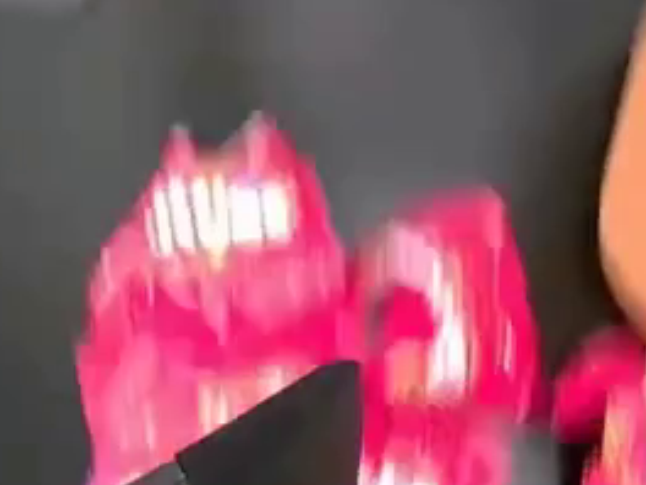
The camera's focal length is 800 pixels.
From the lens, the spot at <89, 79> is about 0.284 meters away.
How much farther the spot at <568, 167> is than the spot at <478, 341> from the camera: 0.054 meters.
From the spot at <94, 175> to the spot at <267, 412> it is 0.198 meters.
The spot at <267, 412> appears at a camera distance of 0.089 meters.
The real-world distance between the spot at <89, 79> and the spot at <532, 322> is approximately 0.168 meters.
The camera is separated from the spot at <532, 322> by 0.260 meters.
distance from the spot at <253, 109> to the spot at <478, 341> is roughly 0.115 meters
